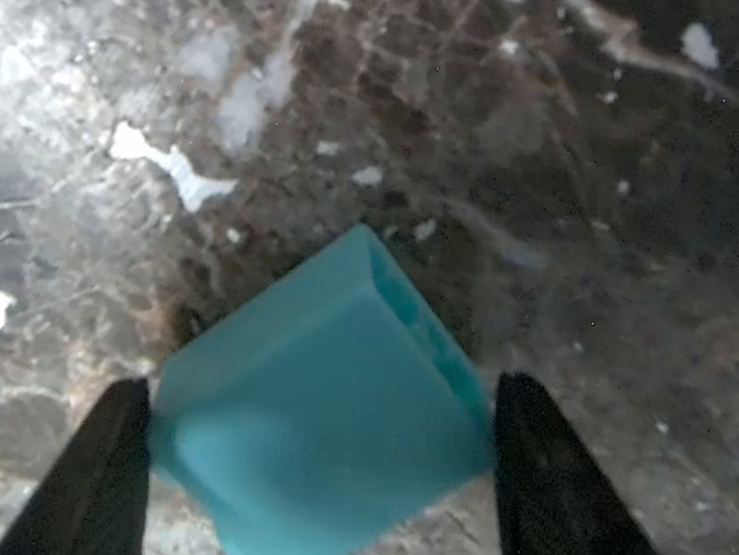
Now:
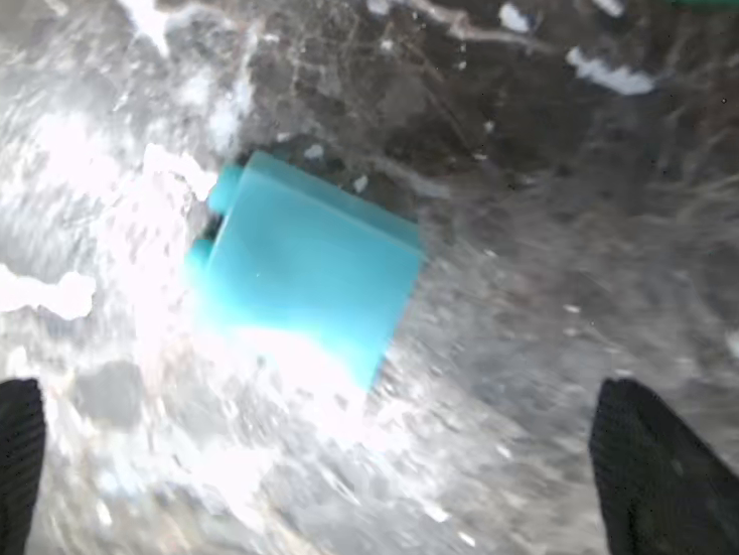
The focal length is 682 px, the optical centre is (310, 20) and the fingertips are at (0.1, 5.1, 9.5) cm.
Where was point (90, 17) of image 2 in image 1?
out of view
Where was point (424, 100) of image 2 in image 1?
[542, 135]
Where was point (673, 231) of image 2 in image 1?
out of view
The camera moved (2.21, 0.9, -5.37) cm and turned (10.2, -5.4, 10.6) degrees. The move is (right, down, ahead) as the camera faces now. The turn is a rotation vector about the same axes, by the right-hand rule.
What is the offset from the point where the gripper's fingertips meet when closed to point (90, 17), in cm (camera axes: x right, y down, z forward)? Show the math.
In image 1: out of view, so can't triangulate
Depth ≈ 14.9 cm
Right of the camera = (x - centre x) · depth / focal length = (90 - 310) · 14.9 / 682 = -4.8 cm
Down from the camera = (y - centre y) · depth / focal length = (17 - 20) · 14.9 / 682 = -0.1 cm
From the fingertips = (right, down, depth) - fingertips = (-4.8, -0.1, 14.9) - (0.1, 5.1, 9.5) = (-4.9, -5.2, 5.4) cm
Would closing now pinch that exact spot? no
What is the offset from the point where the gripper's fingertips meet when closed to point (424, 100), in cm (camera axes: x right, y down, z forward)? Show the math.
In image 1: (542, 135)
Lens distortion: small
Without the rotation = (542, 135) rotated by (-10.2, 5.4, -10.6) degrees = (659, 216)
Shift in x = 659 - 424 = 235 px
Pixels from centre = 659 - 310 = 349 px
Depth = (focal length · move right - pixels from centre · move ahead) / shift = (682 · 2.21 - 349 · (-5.37)) / 235 = (1507.22 - (-1874.13)) / 235 = 3381.35 / 235 = 14.4 cm
Right of the camera = (x - centre x) · depth / focal length = (424 - 310) · 14.4 / 682 = 2.4 cm
Down from the camera = (y - centre y) · depth / focal length = (100 - 20) · 14.4 / 682 = 1.7 cm
From the fingertips = (right, down, depth) - fingertips = (2.4, 1.7, 14.4) - (0.1, 5.1, 9.5) = (2.3, -3.4, 4.9) cm
Would closing now pinch that exact spot? no
